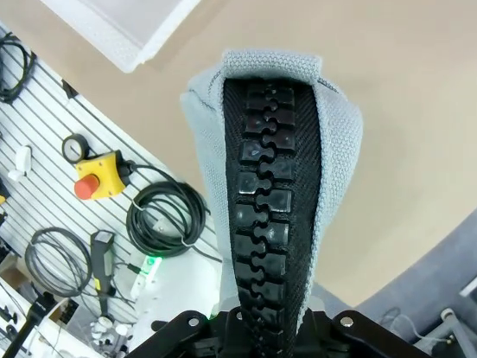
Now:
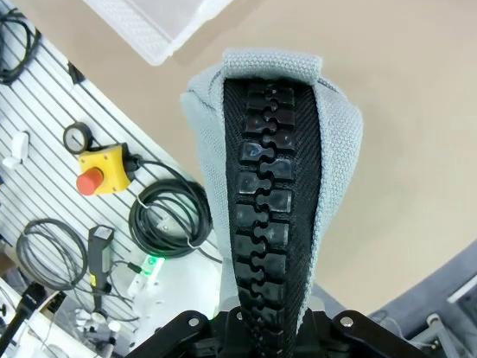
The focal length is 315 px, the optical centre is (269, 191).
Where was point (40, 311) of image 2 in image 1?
[49, 318]
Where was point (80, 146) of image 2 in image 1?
[78, 156]
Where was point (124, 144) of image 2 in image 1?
[118, 151]
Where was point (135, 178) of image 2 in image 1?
[129, 183]
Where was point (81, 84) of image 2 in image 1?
[75, 98]
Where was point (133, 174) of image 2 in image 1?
[127, 179]
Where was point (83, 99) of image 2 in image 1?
[78, 111]
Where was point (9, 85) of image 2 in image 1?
[11, 103]
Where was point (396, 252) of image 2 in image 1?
[380, 236]
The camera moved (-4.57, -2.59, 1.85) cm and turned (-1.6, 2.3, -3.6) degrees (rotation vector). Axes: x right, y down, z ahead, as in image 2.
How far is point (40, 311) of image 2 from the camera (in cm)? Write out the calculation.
Match in image 1: (49, 318)
Lens distortion: too large to triangulate
Depth by eye ≈ 63.0 cm
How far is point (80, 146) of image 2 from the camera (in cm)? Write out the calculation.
Match in image 1: (78, 156)
Lens distortion: too large to triangulate
Depth by eye ≈ 48.9 cm
